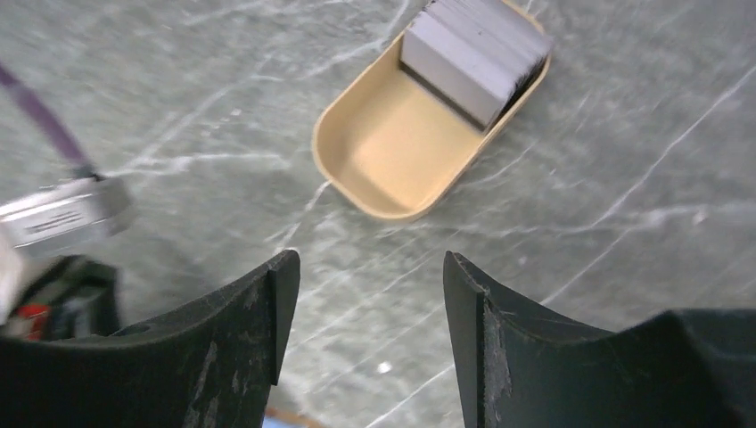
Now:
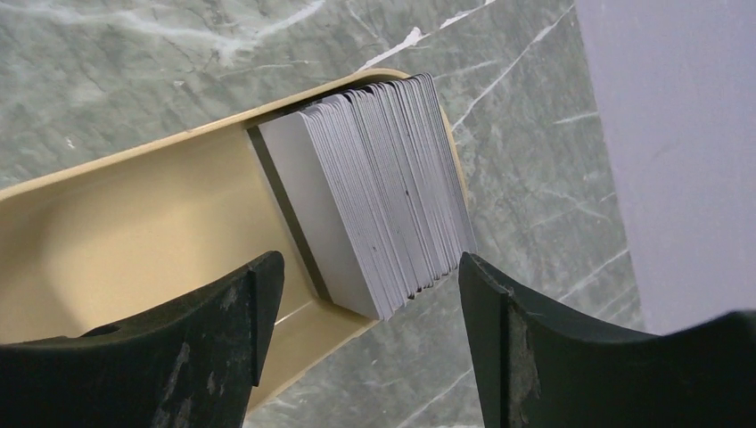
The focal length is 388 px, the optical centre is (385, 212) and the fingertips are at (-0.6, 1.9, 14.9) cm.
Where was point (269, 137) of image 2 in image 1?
[409, 59]
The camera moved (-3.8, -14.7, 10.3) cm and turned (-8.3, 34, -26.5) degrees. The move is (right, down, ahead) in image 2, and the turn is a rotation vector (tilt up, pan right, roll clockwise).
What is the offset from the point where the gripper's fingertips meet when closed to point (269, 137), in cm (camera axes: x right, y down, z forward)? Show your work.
Match in image 1: (409, 59)
Lens distortion: small
Corrected for the turn = (409, 59) rotated by (8.3, -34, 26.5) degrees = (259, -54)
Shift in y = -54 - 137 = -191 px
Pixels from centre = -54 - 212 = -266 px
Depth = (focal length × move down - pixels from centre × move ahead) / shift = (388 × (-14.7) - (-266) × 10.3) / (-191) = (-5703.6 - (-2739.8)) / (-191) = -2963.8 / (-191) = 15.5 cm
Right of the camera = (x - centre x) × depth / focal length = (269 - 385) × 15.5 / 388 = -4.6 cm
Down from the camera = (y - centre y) × depth / focal length = (137 - 212) × 15.5 / 388 = -3.0 cm
Offset = (right, down, depth) - fingertips = (-4.6, -3.0, 15.5) - (-0.6, 1.9, 14.9) = (-4.0, -4.9, 0.6) cm
If I closed now, would that point be between the fingertips? no
